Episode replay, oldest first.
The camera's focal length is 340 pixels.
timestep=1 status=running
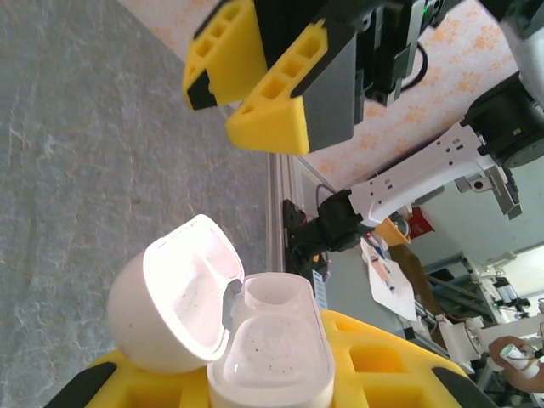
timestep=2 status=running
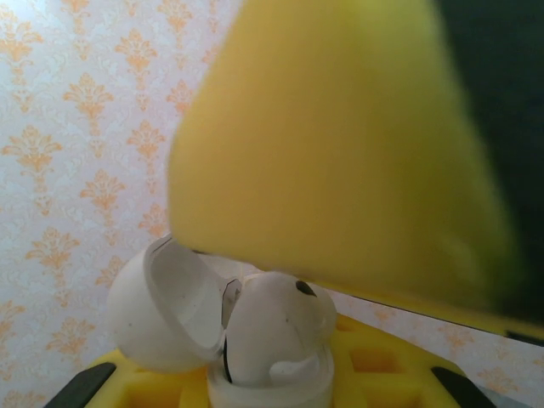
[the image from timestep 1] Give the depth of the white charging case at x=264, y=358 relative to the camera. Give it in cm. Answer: 6.0
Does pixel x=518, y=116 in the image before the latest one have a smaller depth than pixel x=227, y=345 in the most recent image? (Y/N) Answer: N.
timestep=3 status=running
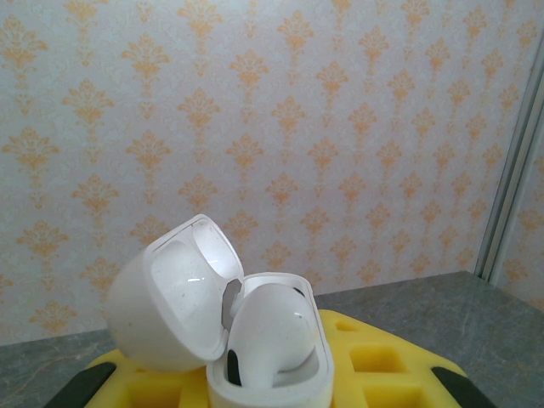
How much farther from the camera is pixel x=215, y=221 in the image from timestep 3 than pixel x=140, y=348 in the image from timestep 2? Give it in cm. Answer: 49.0
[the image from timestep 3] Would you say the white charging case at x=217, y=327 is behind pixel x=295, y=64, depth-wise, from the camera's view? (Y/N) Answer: N.
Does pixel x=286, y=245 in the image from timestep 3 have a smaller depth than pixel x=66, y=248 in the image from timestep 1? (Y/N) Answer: N.
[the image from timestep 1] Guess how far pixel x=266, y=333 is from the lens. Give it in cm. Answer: 6.5
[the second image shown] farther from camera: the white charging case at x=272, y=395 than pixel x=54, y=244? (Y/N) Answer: N.
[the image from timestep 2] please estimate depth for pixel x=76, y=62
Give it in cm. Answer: 40.5
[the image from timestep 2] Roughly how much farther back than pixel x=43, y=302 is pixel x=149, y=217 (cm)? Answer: 9.7
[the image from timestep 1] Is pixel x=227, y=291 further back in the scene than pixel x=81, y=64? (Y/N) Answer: N.
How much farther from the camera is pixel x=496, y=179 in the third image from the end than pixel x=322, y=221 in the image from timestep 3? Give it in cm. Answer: 16.5
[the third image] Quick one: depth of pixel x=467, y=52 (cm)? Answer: 62.4
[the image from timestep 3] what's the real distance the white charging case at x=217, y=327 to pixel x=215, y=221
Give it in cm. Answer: 48.6
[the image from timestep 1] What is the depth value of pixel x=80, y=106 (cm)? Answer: 38.3
